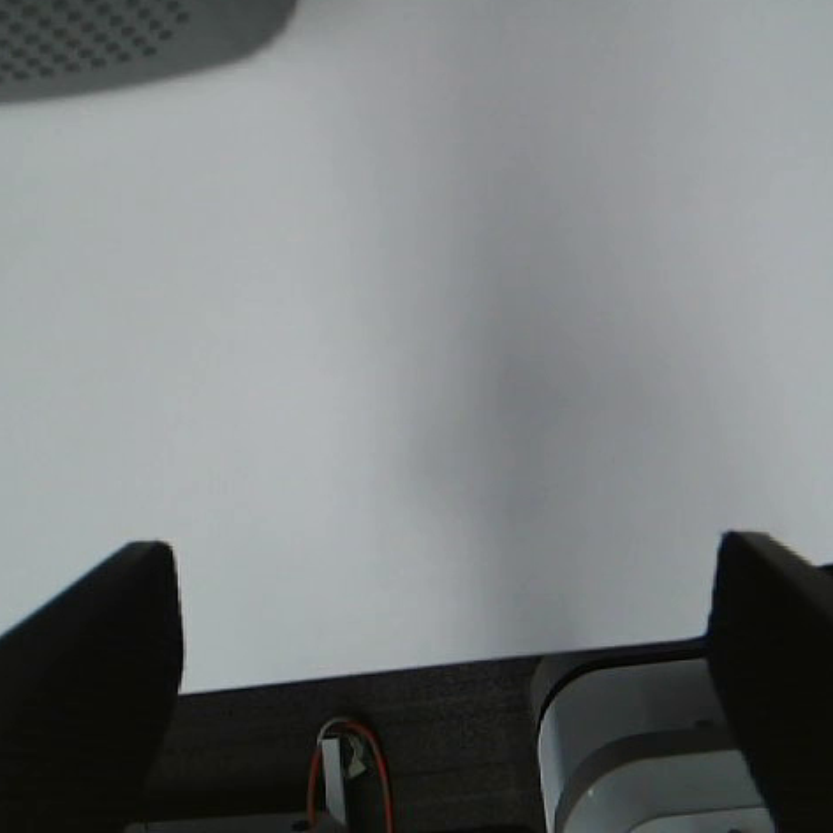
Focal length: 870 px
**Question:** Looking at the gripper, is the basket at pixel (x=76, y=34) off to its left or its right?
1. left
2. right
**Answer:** 1.

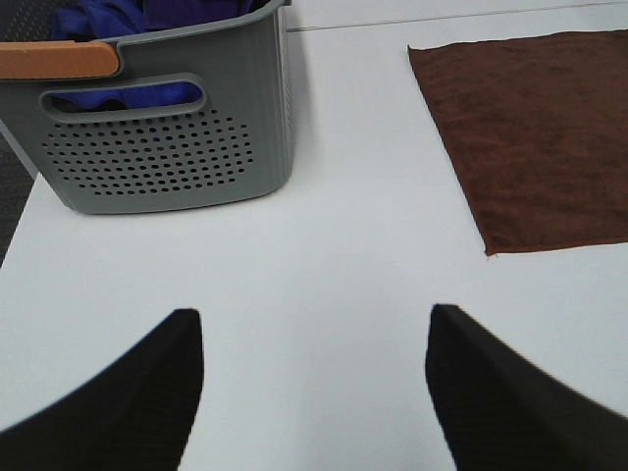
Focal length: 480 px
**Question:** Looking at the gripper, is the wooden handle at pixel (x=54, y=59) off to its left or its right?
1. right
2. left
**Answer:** 2.

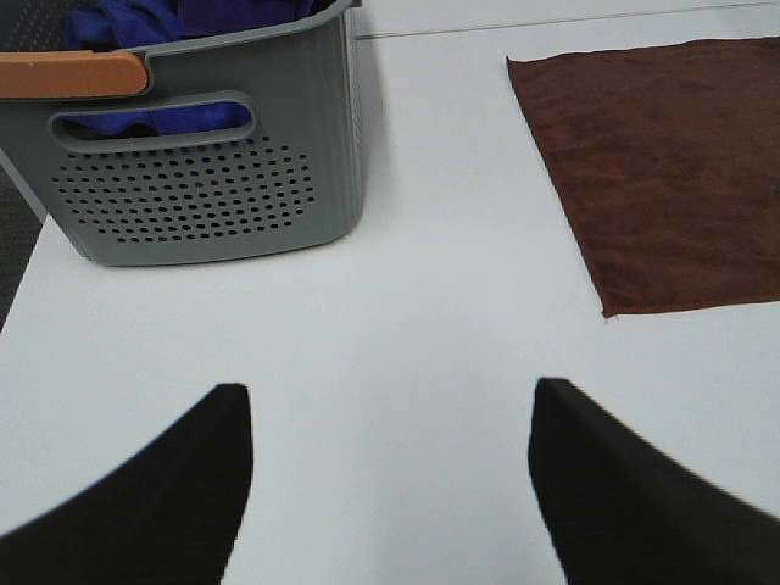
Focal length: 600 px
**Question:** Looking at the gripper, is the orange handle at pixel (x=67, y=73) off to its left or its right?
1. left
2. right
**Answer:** 1.

